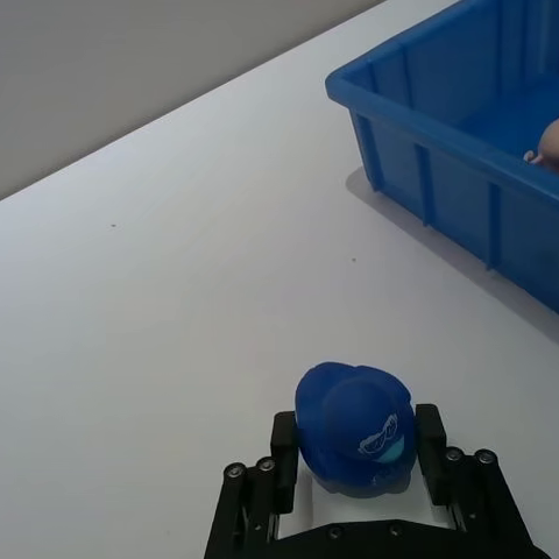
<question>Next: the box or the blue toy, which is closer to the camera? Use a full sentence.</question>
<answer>Comparing how far the box and the blue toy are from the camera, the nearer is the blue toy.</answer>
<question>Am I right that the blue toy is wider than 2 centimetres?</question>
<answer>yes</answer>
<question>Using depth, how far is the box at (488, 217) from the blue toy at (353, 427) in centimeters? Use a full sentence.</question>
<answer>From the box to the blue toy it is 10.4 centimetres.</answer>
